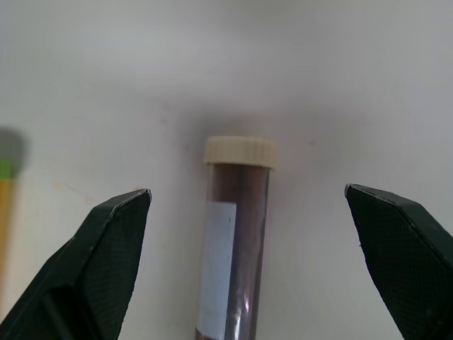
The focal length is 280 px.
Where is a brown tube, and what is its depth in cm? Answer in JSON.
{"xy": [233, 241], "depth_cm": 12.5}
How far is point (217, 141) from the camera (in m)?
0.132
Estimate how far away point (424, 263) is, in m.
0.062
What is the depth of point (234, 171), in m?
0.126
